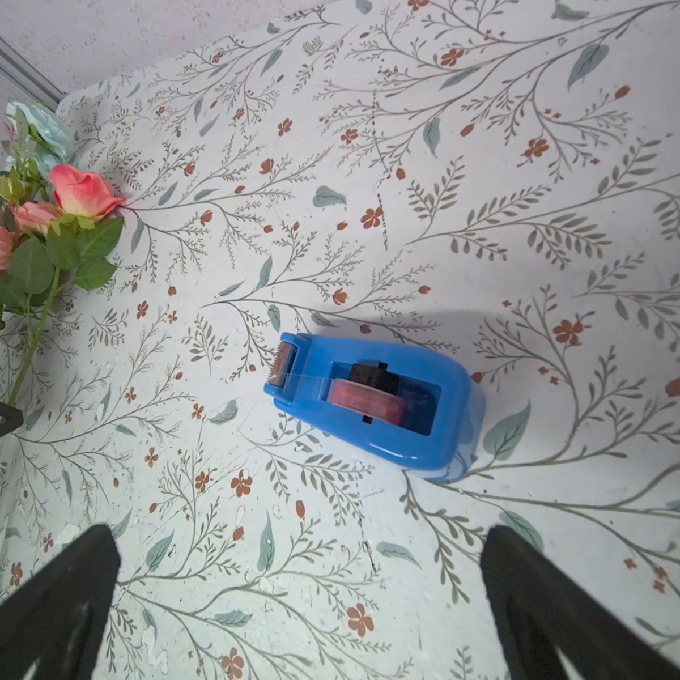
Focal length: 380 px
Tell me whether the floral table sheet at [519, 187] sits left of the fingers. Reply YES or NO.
NO
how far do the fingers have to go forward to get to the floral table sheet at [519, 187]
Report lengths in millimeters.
190 millimeters more.
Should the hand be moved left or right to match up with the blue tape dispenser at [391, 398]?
I'm going with right.
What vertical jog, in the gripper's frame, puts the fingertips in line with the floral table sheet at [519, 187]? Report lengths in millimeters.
In the gripper's own frame, the vertical correction needed to align with the floral table sheet at [519, 187] is 57 millimeters up.
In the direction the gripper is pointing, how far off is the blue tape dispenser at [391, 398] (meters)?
0.089 meters in the pointing direction.
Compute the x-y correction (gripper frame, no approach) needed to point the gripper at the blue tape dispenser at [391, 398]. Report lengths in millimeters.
You'd move 42 millimeters to the right and 20 millimeters down.
